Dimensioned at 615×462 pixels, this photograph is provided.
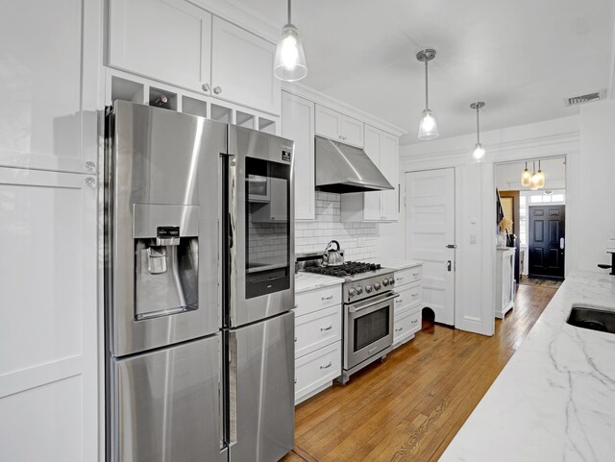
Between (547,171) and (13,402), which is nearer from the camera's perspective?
(13,402)

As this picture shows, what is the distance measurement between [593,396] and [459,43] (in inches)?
85.2

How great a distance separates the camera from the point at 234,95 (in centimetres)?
186

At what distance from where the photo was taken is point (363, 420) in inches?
91.7

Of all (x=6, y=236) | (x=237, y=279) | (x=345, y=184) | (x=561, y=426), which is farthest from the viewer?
(x=345, y=184)

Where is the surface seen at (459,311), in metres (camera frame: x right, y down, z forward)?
(2.01, 1.06, 4.29)

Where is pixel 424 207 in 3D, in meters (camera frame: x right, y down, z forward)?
(1.67, -0.33, 4.65)

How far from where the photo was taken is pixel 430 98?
3117mm

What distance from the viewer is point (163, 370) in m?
1.40

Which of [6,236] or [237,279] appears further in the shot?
[237,279]

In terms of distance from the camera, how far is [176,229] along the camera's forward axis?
4.67ft

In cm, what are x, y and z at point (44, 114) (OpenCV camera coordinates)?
(-101, -45, 125)

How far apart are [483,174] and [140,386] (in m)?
4.27

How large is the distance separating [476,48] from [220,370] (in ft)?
8.44

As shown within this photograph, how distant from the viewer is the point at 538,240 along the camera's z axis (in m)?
7.95

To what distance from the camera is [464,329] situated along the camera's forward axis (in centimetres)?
423

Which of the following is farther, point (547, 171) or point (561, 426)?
point (547, 171)

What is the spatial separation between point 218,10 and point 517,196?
837cm

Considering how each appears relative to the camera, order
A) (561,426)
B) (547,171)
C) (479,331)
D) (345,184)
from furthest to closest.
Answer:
1. (547,171)
2. (479,331)
3. (345,184)
4. (561,426)

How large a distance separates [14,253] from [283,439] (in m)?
1.63

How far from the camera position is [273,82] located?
209 centimetres

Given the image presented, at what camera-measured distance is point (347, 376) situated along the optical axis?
2.82 metres

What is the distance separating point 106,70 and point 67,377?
1285mm
